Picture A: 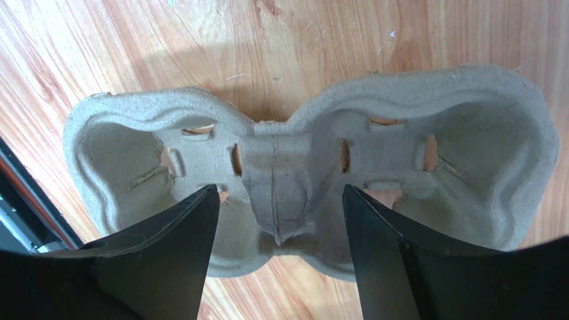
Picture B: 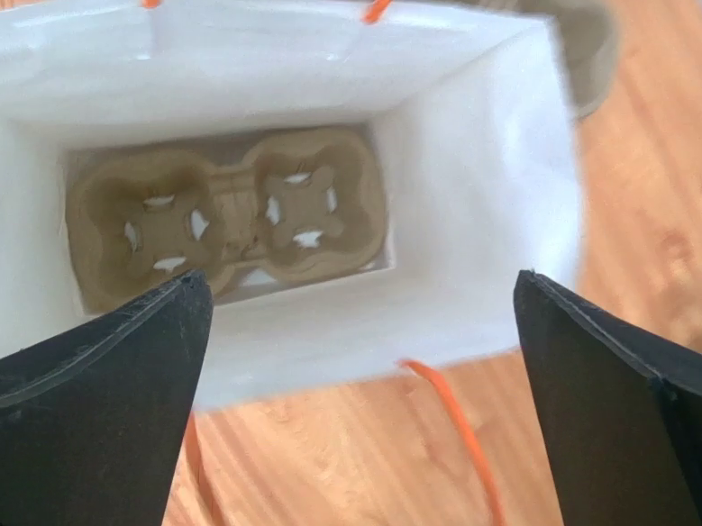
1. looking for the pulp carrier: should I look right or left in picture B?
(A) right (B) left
B
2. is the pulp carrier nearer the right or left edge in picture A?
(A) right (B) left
A
